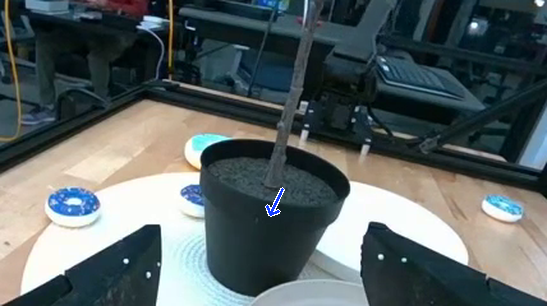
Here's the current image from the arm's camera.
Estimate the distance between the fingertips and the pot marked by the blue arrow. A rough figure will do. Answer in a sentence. The straight-line distance between the gripper tips and the pot marked by the blue arrow is 182 mm.
